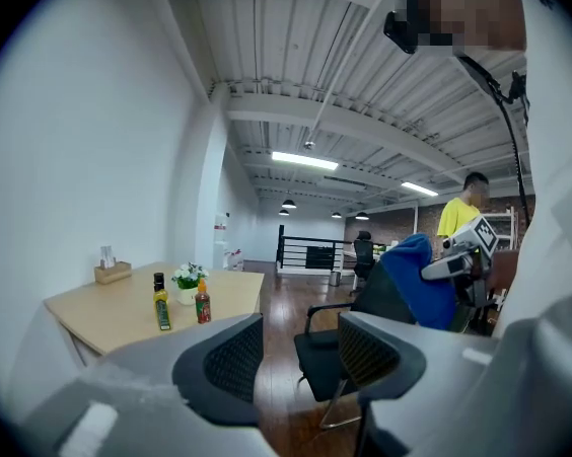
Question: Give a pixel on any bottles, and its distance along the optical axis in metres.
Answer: 160,302, 0.37 m

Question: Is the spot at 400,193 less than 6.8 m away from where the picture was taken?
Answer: Yes

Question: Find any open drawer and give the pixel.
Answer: I don't see the open drawer anywhere in the frame.

